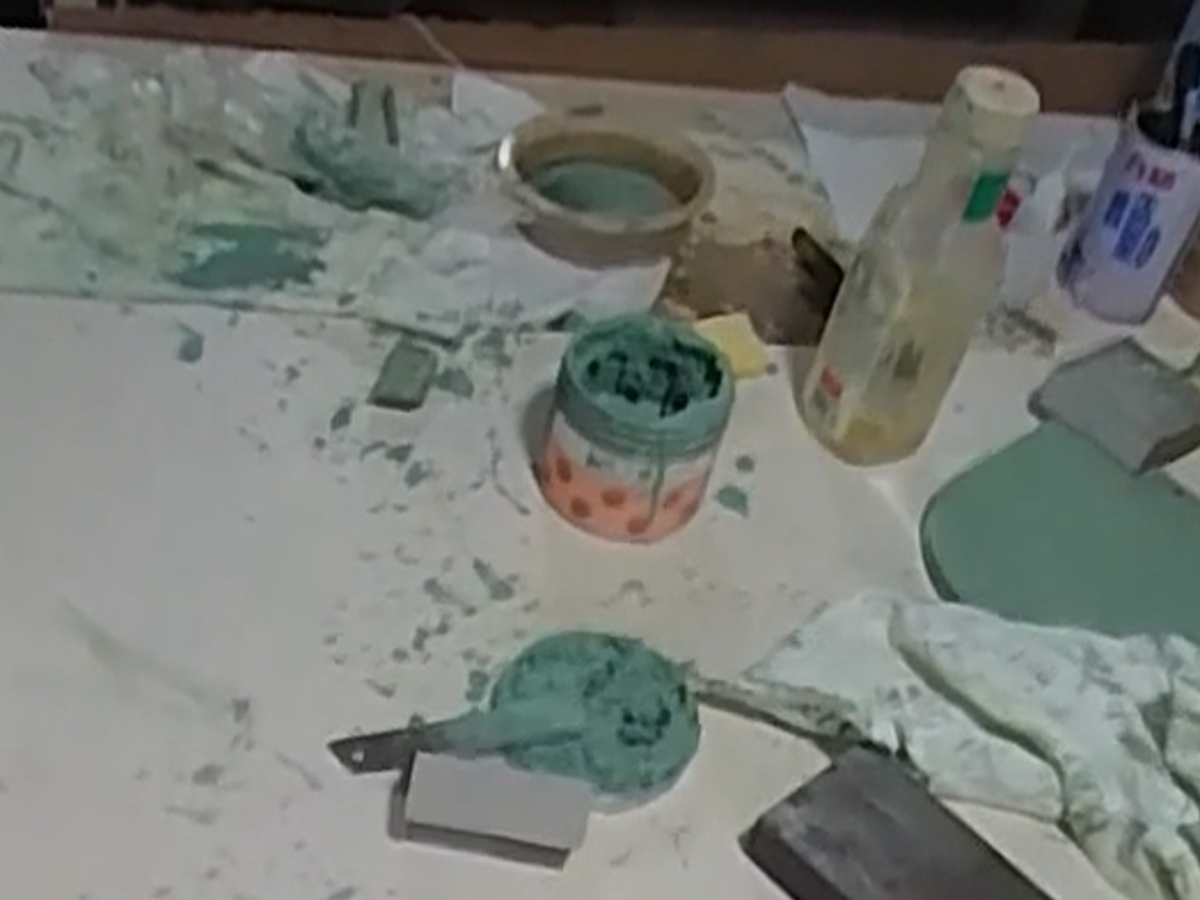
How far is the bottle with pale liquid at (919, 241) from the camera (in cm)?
74.2
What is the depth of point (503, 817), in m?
0.589
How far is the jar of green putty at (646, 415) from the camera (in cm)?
72.8
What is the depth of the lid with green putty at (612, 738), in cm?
63.6
